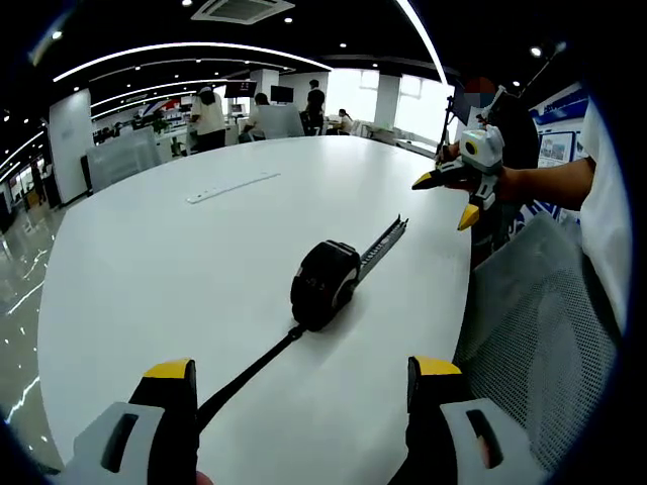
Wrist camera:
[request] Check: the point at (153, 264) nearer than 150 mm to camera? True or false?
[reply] false
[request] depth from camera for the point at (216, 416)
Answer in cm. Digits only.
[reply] 14.4
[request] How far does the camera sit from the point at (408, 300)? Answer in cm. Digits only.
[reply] 27.4
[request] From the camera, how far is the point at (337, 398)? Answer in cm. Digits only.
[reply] 17.2
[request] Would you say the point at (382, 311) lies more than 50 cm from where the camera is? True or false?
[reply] false
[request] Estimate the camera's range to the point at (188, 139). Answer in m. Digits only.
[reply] 2.475
